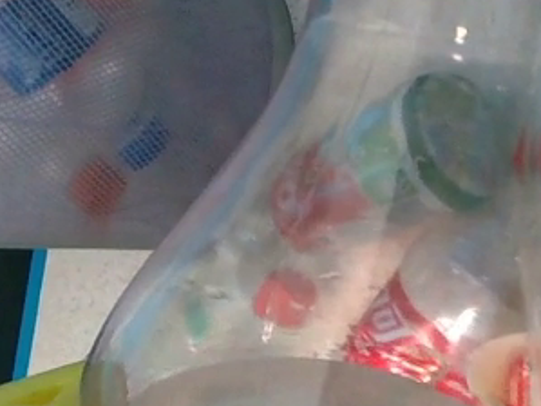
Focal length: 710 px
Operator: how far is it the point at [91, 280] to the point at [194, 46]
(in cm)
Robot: Looks like 32.0 cm.
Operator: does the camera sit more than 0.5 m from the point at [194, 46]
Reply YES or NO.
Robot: NO
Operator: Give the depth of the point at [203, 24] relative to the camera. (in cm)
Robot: The depth is 40.1 cm.
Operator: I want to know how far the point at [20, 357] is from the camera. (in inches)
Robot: It's roughly 31.1 in from the lens.
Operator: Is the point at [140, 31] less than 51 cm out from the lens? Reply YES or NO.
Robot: YES
